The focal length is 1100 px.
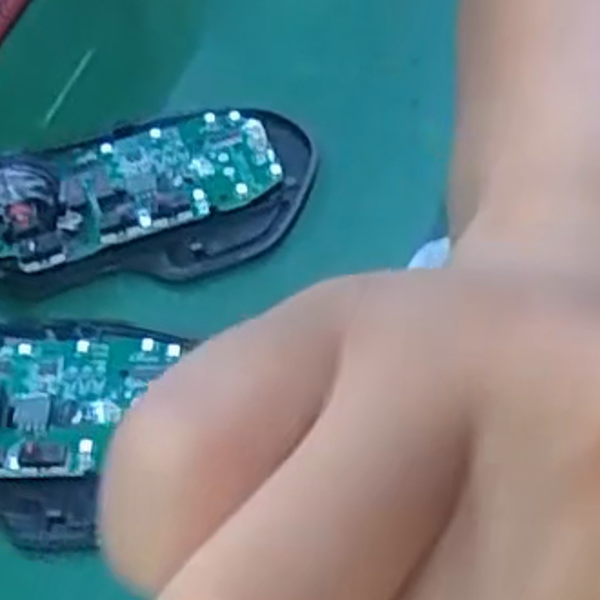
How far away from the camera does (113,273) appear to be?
1.135ft

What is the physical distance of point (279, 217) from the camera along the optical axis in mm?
358

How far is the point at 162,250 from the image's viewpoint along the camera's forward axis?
1.147 feet

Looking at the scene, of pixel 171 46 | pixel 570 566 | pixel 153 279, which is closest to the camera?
pixel 570 566

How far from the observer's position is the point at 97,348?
321mm

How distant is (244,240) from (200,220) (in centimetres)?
1.5

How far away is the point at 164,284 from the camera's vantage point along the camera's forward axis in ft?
1.13

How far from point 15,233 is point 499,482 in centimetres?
27.0

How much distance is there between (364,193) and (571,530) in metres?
0.28

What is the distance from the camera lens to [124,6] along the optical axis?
456 mm

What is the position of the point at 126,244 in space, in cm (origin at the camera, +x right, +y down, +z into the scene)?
(-5.5, -1.7, 34.9)

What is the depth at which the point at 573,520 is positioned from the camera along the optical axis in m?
0.10

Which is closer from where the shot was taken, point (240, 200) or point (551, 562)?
point (551, 562)

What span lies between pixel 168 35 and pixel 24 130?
6.8cm

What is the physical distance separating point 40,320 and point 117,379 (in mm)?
39

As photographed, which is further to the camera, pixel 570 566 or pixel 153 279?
pixel 153 279

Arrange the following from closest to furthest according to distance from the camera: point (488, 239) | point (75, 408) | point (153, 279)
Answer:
1. point (488, 239)
2. point (75, 408)
3. point (153, 279)

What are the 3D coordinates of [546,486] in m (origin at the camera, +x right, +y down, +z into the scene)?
(0.023, 0.017, 0.101)

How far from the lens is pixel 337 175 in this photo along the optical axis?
1.226ft

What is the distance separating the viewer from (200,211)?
35.5 centimetres

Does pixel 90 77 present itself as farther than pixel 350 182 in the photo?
Yes

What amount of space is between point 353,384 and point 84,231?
248 millimetres

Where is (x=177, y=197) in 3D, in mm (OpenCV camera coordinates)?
(-39, -32, 357)
